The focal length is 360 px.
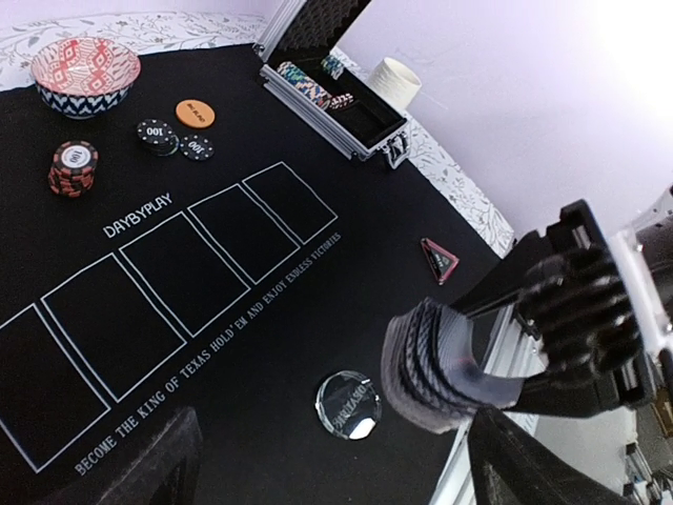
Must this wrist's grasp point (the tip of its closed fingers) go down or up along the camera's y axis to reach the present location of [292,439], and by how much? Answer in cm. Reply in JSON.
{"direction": "down", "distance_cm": 9.4}

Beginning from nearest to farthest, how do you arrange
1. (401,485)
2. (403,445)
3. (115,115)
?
(401,485), (403,445), (115,115)

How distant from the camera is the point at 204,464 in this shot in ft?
0.67

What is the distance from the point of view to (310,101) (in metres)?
0.47

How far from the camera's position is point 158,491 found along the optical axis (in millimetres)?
71

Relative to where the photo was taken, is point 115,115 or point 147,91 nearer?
point 115,115

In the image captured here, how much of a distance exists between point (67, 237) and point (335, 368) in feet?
0.83

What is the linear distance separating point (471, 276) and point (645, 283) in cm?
45.4

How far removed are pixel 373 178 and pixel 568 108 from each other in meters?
0.47

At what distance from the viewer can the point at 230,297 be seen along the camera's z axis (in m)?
0.29

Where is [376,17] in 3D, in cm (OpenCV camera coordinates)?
(10.4, -55.5, 73.8)

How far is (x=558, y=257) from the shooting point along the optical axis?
8.1 centimetres

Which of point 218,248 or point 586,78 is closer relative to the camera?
point 218,248

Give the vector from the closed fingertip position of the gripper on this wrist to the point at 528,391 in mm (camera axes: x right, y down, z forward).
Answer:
(89, 14, 45)

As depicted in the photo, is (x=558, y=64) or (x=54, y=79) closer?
(x=54, y=79)

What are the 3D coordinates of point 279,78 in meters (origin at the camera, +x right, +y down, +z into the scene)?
(-0.078, -0.243, 0.471)

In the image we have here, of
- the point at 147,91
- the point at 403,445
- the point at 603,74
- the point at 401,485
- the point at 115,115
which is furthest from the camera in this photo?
the point at 603,74

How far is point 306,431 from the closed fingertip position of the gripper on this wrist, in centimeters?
18.8

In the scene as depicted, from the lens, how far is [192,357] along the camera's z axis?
0.798 feet

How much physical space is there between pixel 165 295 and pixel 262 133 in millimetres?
252

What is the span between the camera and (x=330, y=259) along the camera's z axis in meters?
0.37

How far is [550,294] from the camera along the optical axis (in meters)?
0.08

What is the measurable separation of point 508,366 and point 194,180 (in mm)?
455

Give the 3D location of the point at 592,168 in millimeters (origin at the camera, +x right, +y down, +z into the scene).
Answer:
(542, -166, 604)

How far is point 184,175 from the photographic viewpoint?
329 millimetres

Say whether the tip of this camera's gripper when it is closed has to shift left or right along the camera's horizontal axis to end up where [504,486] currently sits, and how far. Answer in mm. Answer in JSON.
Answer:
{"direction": "right", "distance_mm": 45}

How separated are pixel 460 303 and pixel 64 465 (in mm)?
256
